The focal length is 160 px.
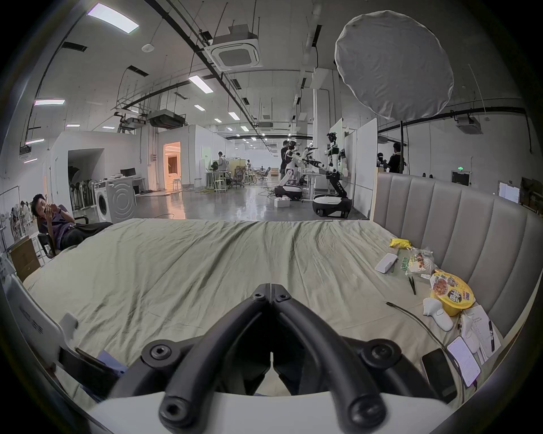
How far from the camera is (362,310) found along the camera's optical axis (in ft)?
1.079

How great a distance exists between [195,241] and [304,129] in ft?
24.211

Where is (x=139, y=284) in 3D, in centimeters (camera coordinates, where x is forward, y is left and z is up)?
(37.5, 42.7, -21.7)

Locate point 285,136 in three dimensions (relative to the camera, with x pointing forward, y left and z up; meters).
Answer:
(6.711, -0.642, 3.655)

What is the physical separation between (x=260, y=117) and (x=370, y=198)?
6.864 m

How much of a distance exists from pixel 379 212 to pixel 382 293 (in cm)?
71.6

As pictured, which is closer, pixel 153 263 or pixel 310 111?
pixel 153 263

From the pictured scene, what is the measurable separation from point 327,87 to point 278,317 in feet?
23.418

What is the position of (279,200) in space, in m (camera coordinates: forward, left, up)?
(3.436, -0.176, 0.355)

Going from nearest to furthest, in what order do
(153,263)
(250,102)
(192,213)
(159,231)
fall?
(153,263), (159,231), (192,213), (250,102)

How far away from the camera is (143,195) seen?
5399 millimetres

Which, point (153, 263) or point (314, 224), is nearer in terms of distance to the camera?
point (153, 263)

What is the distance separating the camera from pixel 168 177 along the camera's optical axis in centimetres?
640.5

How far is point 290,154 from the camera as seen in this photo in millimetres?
3772

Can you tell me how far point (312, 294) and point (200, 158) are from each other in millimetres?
7467

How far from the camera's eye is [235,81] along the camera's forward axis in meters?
5.040

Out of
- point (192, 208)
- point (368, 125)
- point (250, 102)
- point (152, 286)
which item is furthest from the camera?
point (250, 102)

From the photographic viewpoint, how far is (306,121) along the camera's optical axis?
21.005 ft

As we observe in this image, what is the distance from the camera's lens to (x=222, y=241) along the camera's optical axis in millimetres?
727

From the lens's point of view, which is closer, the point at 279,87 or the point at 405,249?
the point at 405,249

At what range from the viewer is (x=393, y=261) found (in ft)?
1.649

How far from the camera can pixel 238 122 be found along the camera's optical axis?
683.9 centimetres

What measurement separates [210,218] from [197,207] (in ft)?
3.474
